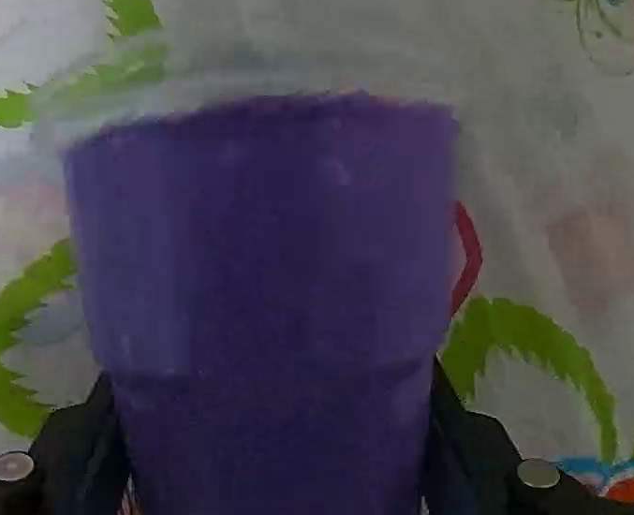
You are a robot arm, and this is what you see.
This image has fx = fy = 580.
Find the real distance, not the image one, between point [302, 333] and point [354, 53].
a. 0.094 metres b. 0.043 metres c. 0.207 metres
a.
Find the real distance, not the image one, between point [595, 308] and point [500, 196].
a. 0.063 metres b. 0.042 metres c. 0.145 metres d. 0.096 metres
b.
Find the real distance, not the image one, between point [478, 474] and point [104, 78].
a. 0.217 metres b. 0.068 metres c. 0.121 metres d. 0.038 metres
c.
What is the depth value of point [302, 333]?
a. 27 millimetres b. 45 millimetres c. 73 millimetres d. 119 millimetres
c.
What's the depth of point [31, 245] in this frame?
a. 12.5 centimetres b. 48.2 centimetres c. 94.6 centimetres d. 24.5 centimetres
a.
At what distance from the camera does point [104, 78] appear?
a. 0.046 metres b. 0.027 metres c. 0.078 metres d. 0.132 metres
d.
